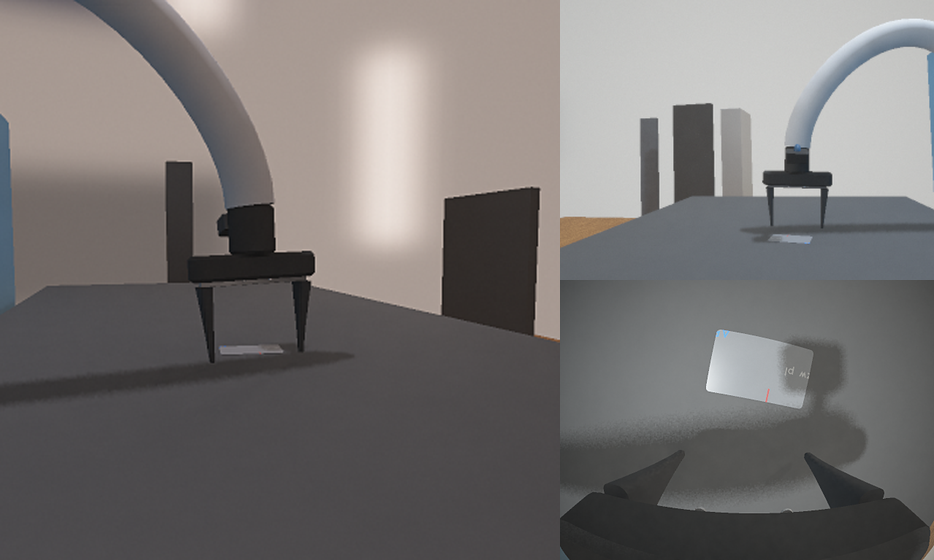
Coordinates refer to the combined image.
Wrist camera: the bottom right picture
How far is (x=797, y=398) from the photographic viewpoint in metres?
0.161

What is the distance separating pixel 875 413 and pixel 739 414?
0.144 meters

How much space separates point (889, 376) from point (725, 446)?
18.9 cm

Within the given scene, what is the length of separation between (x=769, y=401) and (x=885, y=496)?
22.1 centimetres

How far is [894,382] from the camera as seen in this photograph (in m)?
0.162

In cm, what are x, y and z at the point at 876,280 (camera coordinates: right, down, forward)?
(14.5, -15.7, 13.3)

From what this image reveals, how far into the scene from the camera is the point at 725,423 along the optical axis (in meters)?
0.165

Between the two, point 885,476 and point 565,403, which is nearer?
point 565,403

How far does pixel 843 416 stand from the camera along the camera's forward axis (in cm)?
16.8

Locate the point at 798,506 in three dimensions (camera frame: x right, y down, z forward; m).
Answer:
(0.058, 0.099, 0.191)

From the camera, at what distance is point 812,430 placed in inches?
6.69

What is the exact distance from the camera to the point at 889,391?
0.539 ft

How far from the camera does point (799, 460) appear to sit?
0.177 metres

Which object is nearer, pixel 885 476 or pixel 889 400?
pixel 889 400

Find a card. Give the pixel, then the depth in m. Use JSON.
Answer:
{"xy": [759, 369], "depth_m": 0.154}

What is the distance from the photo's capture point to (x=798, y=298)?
0.140m

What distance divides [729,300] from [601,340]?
0.134 m
